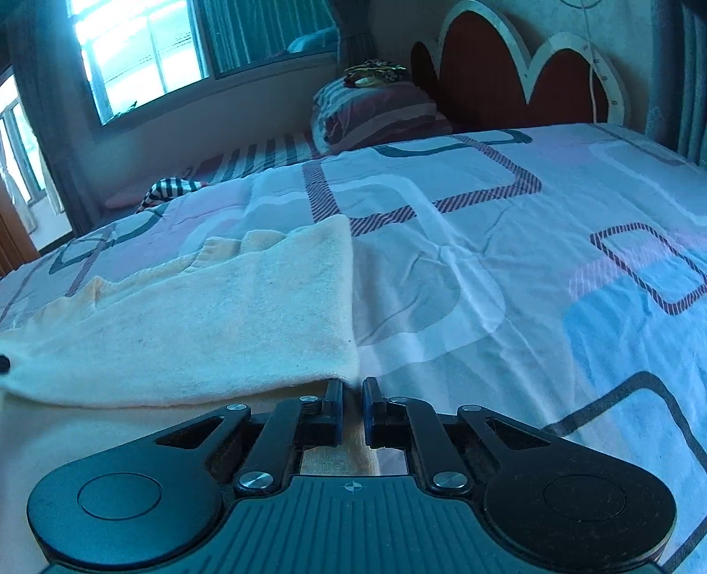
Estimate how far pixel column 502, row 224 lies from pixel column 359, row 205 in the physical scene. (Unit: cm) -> about 13.6 cm
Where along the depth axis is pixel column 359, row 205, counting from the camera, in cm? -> about 30.9 cm
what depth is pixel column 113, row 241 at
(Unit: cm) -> about 36.9 cm
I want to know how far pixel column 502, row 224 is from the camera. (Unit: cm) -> about 25.1 cm
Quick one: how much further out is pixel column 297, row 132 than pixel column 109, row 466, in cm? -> about 162.6 cm
